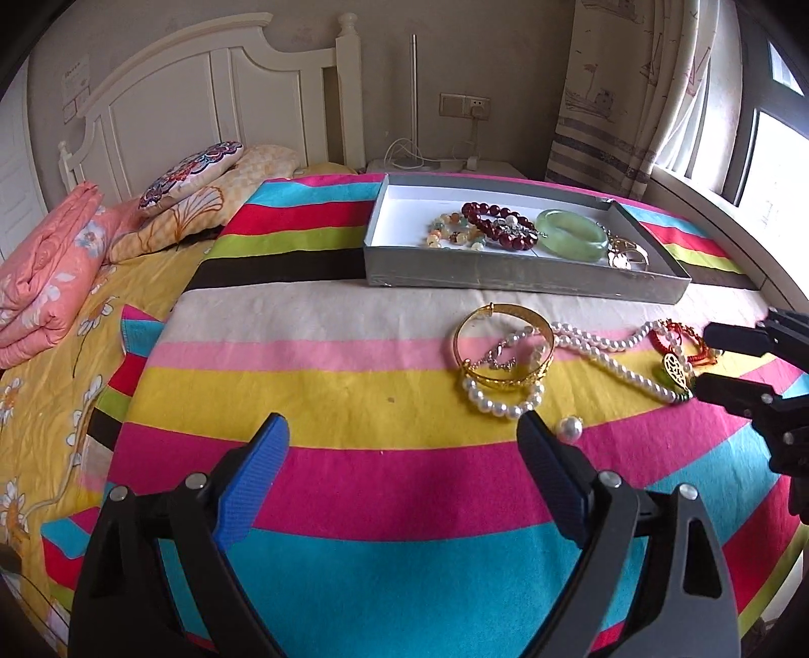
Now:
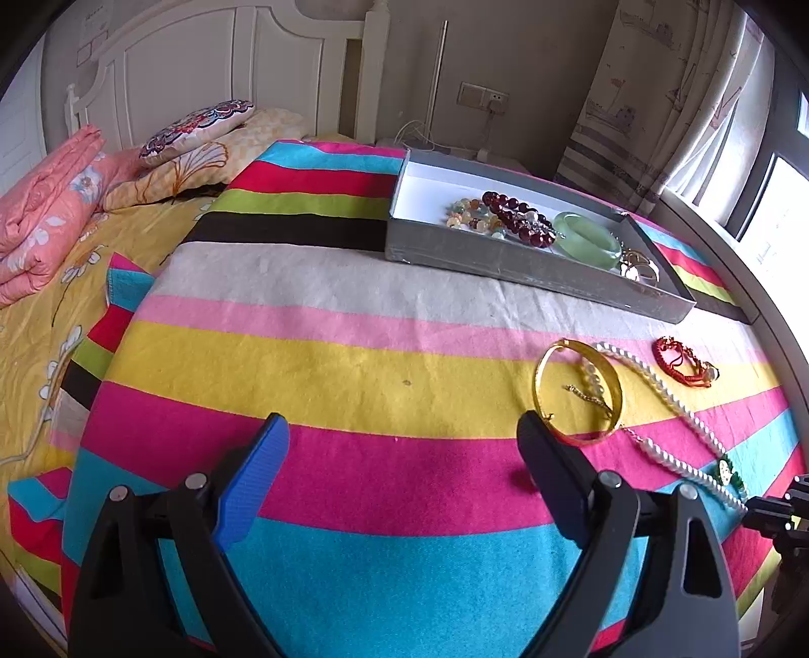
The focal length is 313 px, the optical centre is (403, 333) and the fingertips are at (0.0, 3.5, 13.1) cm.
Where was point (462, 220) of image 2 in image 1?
[441, 236]
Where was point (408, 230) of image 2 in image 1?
[385, 255]
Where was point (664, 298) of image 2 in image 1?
[656, 280]
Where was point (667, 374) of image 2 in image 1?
[666, 358]
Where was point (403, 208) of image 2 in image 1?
[383, 233]
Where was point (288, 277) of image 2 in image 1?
[281, 314]
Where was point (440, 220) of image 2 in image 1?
[420, 239]
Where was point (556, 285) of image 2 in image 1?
[540, 286]
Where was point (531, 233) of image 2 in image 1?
[511, 237]
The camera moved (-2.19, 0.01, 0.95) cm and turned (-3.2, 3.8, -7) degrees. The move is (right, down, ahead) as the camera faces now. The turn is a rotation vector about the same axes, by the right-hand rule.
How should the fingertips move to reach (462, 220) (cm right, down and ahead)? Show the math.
In image 1: (441, 236)
Lens distortion: small
With the camera's turn undone = (441, 236) rotated by (3.2, -3.8, 7) degrees = (433, 221)
Parallax in x = 433 - 462 = -29 px
Pixels from centre = 433 - 403 = 30 px
Depth = (focal length · move right - pixels from centre · move ahead) / parallax = (313 · (-2.19) - 30 · 0.95) / (-29) = (-685.47 - 28.5) / (-29) = -713.97 / (-29) = 24.6 cm
Right of the camera ≈ 4.9 cm
Down from the camera ≈ -9.4 cm
Offset = (right, down, depth) - fingertips = (4.9, -9.4, 24.6) - (0.0, 3.5, 13.1) = (4.9, -12.9, 11.5) cm
Is that point where the fingertips would close? no
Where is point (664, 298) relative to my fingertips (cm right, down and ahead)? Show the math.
In image 1: (656, 280)
Lens distortion: too large to triangulate
Estimated depth ≈ 19.5 cm
Right of the camera ≈ 22.2 cm
Down from the camera ≈ -3.0 cm
Offset = (right, down, depth) - fingertips = (22.2, -3.0, 19.5) - (0.0, 3.5, 13.1) = (22.2, -6.5, 6.4) cm
Is that point where the fingertips would close? no
